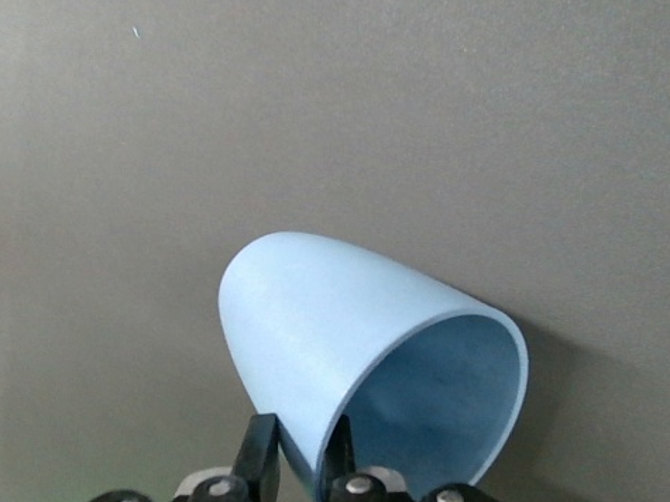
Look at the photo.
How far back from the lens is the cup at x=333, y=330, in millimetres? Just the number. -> 146
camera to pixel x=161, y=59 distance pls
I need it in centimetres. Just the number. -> 31.4
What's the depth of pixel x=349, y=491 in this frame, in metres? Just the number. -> 0.115
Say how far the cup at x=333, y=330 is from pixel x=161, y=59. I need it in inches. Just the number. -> 9.2
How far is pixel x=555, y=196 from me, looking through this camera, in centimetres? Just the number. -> 19.0
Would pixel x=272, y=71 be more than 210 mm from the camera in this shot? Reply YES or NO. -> YES
